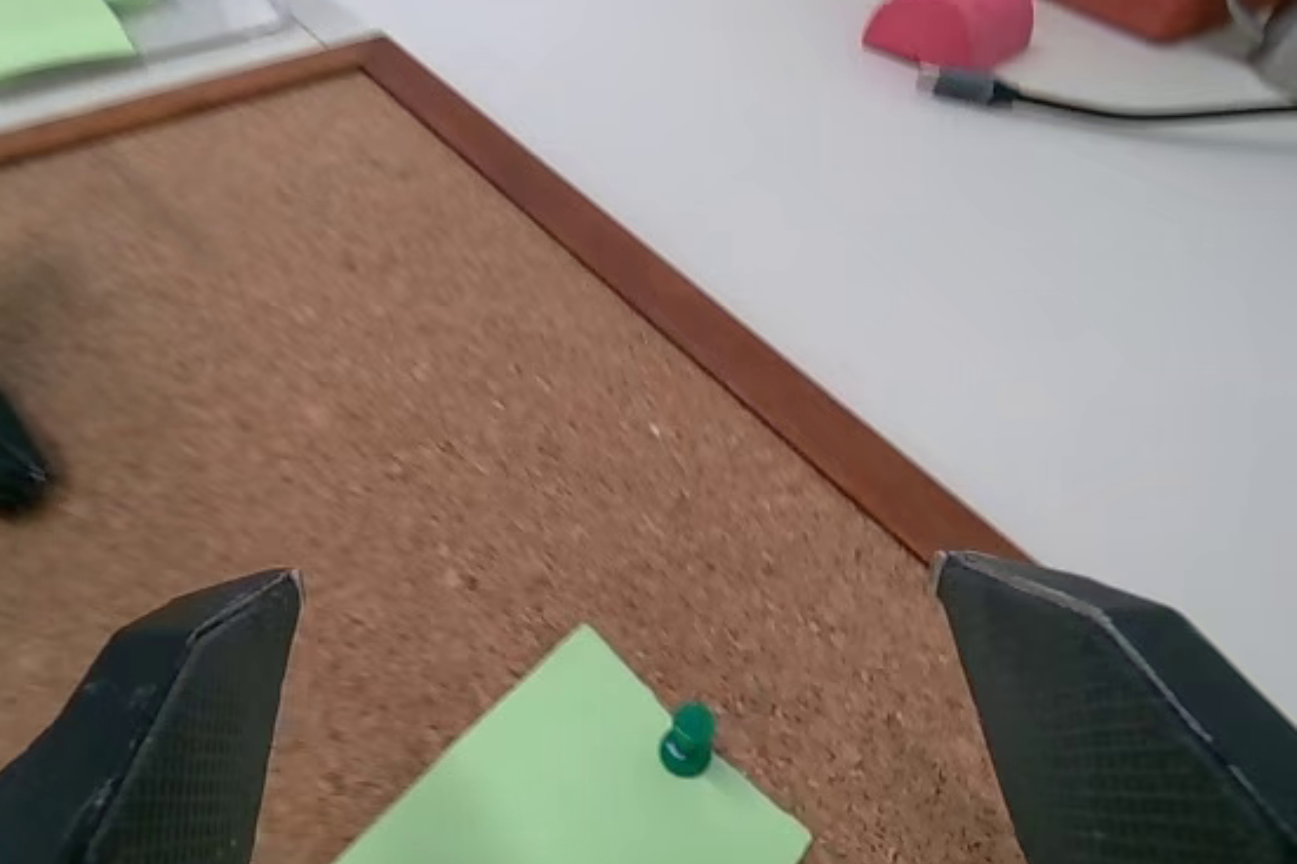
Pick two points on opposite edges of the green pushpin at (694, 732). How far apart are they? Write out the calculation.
Actual size ≈ 1.2 cm
Opposite edges: (673, 775), (707, 708)
Apparent size = √((707 - 673)² + (775 - 708)²) = 75 px
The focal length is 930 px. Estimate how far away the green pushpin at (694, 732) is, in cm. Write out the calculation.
Distance from the camera = focal length × actual size / apparent size = 930 × 1.2 / 75 = 14.9 cm
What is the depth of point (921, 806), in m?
0.148
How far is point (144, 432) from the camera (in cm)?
19.5
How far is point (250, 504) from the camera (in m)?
0.184
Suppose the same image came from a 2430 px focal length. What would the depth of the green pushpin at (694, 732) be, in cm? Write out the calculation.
Distance from the camera = focal length × actual size / apparent size = 2430 × 1.2 / 75 = 38.9 cm
